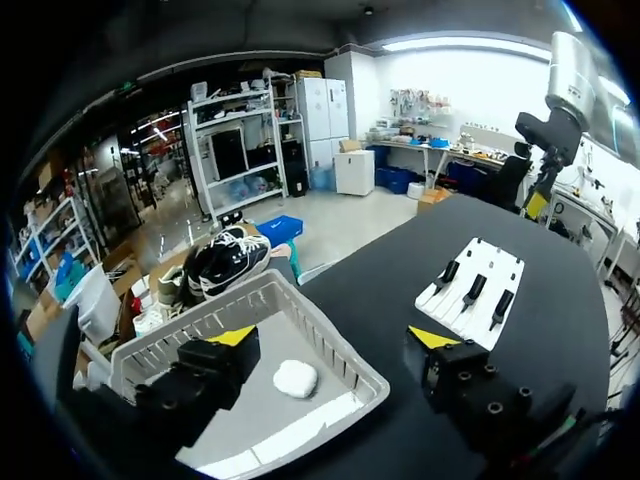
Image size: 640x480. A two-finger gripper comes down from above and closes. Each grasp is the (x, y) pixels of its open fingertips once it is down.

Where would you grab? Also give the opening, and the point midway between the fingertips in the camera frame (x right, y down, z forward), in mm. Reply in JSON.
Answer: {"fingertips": [[429, 292], [458, 272]], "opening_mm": 89, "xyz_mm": [198, 54, 339]}

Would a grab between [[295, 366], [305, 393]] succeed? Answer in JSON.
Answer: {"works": false, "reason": "too_narrow"}

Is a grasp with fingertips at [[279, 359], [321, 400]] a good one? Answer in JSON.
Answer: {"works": true}

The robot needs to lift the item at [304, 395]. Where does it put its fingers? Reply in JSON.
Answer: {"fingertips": [[281, 358], [312, 405]]}

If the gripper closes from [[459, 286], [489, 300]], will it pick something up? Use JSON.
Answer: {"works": true}

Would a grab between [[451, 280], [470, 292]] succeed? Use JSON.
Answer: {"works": false, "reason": "finger_hits_object"}

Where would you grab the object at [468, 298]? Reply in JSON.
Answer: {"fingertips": [[461, 292], [481, 303]]}

